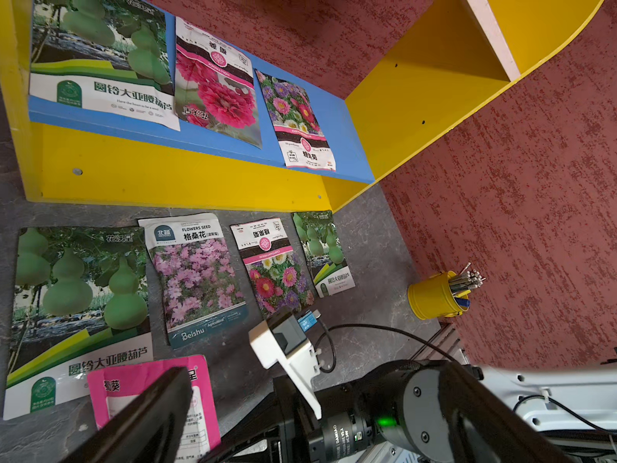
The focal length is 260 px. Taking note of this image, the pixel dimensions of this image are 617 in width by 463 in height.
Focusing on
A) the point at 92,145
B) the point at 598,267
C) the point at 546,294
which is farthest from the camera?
the point at 546,294

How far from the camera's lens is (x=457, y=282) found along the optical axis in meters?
0.60

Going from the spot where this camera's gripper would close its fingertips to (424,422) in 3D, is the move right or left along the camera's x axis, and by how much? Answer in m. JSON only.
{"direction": "right", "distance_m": 0.084}

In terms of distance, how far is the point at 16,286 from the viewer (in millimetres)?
267

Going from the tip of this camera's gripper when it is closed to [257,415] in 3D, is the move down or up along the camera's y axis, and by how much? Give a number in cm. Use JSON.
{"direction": "down", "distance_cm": 11.0}

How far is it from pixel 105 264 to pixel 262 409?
0.24 metres

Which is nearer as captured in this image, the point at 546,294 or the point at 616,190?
the point at 616,190

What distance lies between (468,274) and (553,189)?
0.950ft

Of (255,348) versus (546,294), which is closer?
(255,348)

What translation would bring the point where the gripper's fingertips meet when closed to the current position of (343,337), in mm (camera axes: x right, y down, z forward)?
(67, 143, 413)

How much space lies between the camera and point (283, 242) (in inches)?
19.90

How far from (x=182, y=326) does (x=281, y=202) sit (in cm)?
27.9

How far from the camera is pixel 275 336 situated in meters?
0.23

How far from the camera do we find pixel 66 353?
0.881 feet

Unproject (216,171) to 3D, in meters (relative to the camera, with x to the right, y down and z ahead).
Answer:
(-0.162, -0.099, 0.461)

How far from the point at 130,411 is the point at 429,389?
0.20m

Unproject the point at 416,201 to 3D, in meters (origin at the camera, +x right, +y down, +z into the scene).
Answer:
(0.353, -0.092, 0.838)

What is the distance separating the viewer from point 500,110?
66.0 centimetres

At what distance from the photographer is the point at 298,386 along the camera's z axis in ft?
0.76

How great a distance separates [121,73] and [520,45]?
501mm

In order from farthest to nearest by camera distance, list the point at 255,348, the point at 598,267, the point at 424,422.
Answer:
the point at 598,267 → the point at 255,348 → the point at 424,422

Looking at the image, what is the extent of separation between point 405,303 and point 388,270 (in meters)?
0.09

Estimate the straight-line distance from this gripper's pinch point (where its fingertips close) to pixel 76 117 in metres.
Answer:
0.28

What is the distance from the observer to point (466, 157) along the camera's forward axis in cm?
72.6

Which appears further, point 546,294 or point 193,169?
point 546,294

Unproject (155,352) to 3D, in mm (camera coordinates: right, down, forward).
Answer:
(-184, 137, 319)

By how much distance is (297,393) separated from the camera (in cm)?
25.8
